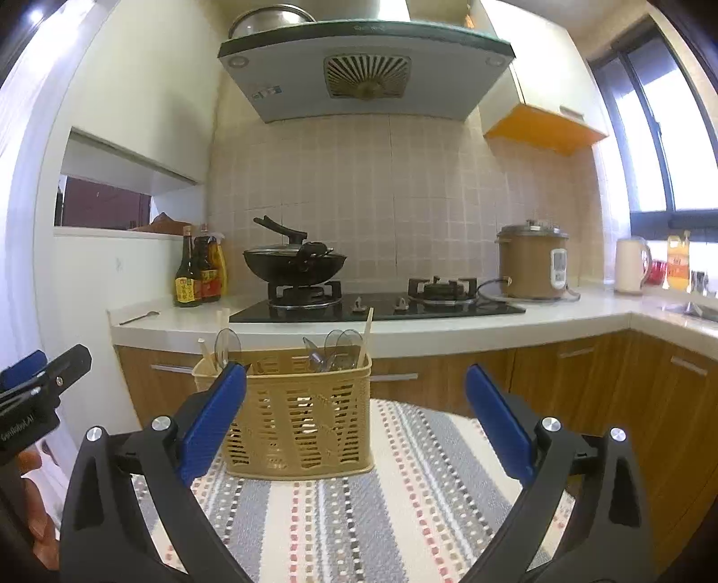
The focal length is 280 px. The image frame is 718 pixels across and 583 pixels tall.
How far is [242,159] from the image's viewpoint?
102.7 centimetres

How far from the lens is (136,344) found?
511 mm

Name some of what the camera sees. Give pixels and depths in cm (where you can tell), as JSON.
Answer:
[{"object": "kettle", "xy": [631, 265]}, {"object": "rice cooker", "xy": [533, 263], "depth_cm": 75.3}, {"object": "white counter", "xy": [493, 323], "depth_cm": 52.4}, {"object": "tan slotted utensil basket", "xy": [295, 422], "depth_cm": 25.2}, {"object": "black wok", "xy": [294, 265], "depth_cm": 68.7}, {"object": "striped cloth-covered table", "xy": [404, 506], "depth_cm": 21.9}]

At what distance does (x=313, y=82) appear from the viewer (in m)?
0.786

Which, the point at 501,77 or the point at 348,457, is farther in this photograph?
the point at 501,77

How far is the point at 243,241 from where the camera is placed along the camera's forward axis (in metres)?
1.072

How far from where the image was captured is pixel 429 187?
1.046m

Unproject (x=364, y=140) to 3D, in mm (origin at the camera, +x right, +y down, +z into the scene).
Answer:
(29, -624, 1021)

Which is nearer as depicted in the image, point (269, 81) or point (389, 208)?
point (269, 81)

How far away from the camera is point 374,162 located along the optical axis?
103.4 centimetres

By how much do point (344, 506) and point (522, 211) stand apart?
4.157 ft

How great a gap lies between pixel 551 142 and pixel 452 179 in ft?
1.895

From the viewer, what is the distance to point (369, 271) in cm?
108.6

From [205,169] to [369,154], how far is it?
720mm

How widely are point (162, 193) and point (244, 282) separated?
62.3cm

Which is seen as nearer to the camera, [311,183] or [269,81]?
[269,81]

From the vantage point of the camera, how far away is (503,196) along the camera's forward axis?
1046 mm

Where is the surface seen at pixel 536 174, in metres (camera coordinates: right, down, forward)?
(0.854, -0.558, 1.028)
